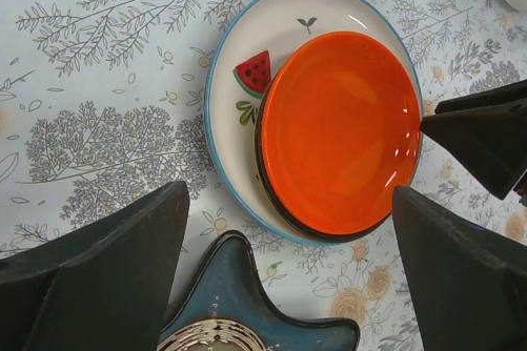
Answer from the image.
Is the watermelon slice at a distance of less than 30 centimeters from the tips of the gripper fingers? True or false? true
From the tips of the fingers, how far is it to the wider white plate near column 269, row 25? roughly 19.1 centimeters
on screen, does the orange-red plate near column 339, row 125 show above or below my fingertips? above
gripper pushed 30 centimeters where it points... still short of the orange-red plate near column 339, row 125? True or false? false
